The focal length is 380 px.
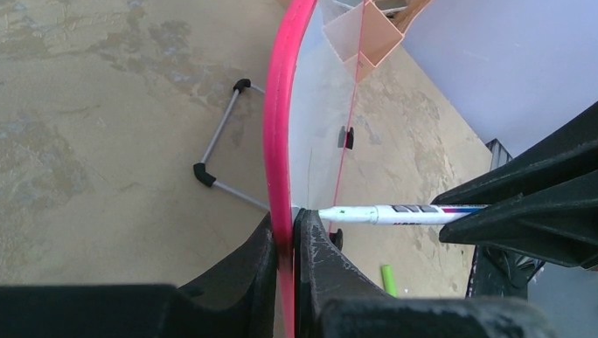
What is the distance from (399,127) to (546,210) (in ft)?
1.602

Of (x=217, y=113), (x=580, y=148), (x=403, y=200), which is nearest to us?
(x=580, y=148)

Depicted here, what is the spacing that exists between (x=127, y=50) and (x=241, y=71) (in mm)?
135

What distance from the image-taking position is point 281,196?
0.349 ft

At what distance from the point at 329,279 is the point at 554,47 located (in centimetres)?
87.2

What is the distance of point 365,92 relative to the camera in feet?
2.075

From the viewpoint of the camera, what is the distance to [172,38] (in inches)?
16.79

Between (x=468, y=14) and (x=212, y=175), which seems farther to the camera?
(x=468, y=14)

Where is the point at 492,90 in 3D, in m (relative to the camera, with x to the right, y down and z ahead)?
(0.443, -0.180, 0.831)

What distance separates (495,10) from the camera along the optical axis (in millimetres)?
747

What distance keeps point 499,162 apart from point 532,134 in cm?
10.4

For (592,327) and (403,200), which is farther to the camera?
(592,327)

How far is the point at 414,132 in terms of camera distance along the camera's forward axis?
0.672 m

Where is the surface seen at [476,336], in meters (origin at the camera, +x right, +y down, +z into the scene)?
(0.015, 0.015, 0.032)

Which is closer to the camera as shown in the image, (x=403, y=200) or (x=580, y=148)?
(x=580, y=148)

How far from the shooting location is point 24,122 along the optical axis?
294 mm

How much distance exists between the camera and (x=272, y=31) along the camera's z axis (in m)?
0.552

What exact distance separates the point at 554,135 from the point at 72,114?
1.139 feet

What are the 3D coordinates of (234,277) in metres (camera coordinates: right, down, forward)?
(-0.014, 0.024, 0.085)

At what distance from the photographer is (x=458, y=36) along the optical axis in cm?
80.7

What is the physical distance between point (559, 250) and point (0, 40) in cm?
42.9

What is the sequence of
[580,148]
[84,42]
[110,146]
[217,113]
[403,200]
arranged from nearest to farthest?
[580,148] < [110,146] < [84,42] < [217,113] < [403,200]

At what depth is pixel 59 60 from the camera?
33.4cm
